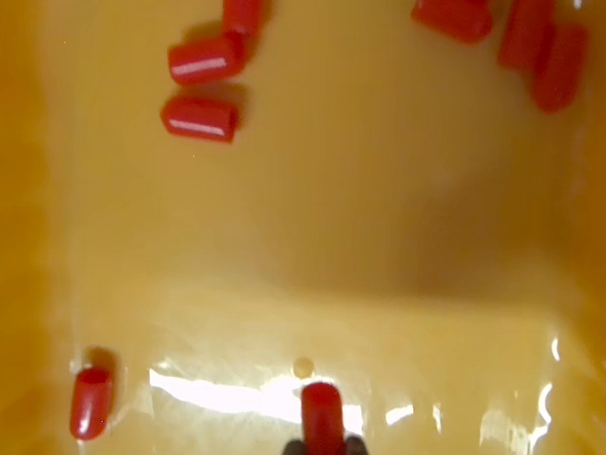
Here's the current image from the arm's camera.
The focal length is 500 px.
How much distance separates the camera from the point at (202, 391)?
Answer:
Depth: 14.6 centimetres.
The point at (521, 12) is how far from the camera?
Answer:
Approximately 10.9 centimetres.
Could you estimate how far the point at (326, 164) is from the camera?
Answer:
Looks like 12.7 centimetres.
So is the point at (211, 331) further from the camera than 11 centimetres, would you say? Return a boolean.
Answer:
true
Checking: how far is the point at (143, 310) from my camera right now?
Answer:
14.1 centimetres or so.
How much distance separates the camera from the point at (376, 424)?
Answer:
14.4 centimetres or so.
